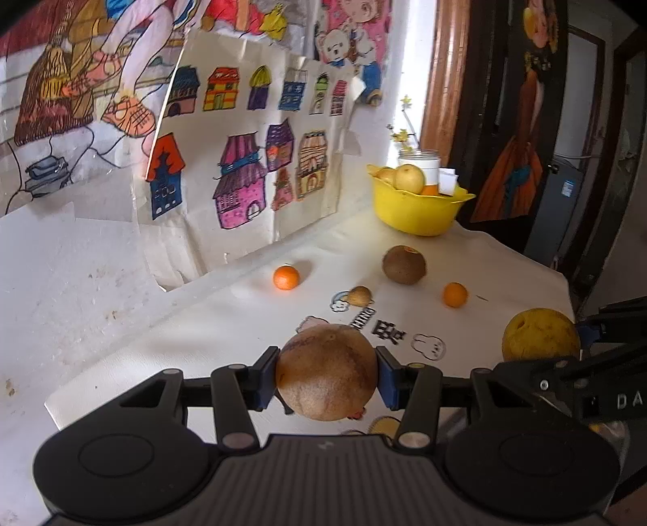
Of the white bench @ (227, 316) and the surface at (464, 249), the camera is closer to the white bench @ (227, 316).
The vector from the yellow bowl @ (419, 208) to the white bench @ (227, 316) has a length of 0.365 metres.
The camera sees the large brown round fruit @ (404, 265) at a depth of 0.400 metres.
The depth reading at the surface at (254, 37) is 0.241 metres.
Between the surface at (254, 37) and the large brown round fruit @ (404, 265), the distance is 0.347 metres.
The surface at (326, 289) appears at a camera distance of 0.394 metres.
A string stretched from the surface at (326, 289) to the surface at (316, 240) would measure 0.136 metres.
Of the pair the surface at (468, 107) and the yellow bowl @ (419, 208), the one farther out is the surface at (468, 107).
